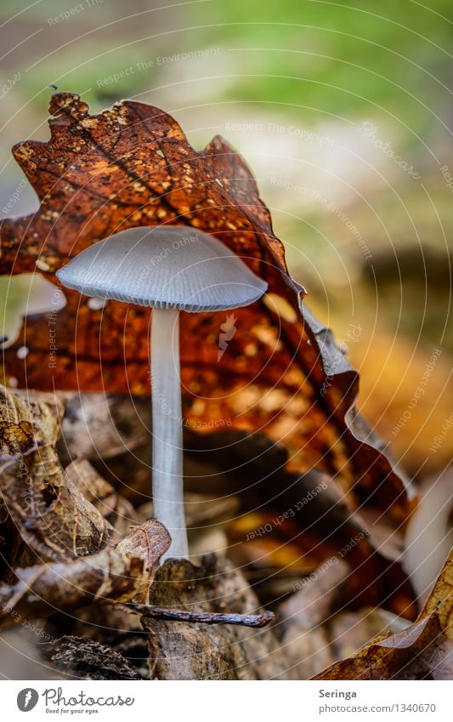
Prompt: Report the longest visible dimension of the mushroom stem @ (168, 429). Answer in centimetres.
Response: 5.1

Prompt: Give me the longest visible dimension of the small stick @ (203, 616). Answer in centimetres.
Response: 2.5

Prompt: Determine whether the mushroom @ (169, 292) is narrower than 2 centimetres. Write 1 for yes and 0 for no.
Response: 0

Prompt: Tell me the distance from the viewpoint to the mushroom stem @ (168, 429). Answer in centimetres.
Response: 18.1

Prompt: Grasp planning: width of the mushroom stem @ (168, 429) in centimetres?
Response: 0.6

